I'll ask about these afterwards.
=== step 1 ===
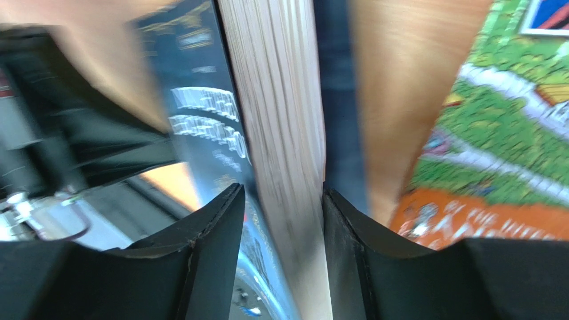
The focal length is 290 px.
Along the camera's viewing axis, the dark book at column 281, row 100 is 5.3 inches out.
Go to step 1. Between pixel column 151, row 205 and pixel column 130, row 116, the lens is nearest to pixel column 130, row 116.
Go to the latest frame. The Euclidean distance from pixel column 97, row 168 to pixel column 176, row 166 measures 3.1 inches.
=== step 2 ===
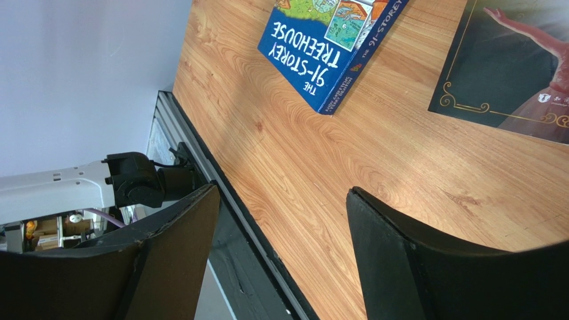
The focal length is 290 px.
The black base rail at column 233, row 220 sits 17.7 inches from the camera.
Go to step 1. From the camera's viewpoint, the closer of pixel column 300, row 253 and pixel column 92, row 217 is pixel column 300, row 253.
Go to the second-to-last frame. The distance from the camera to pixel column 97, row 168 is 7.9 inches.
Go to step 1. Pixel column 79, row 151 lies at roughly 7.4 inches from the camera.
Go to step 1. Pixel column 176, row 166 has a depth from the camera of 10.8 inches.
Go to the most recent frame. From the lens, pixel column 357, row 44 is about 9.7 inches away.
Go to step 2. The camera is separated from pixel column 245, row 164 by 16.9 inches.
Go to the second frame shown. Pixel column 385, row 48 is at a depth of 9.9 inches.
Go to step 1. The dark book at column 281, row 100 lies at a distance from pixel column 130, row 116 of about 4.8 inches.
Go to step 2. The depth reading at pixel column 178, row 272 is 3.9 inches.
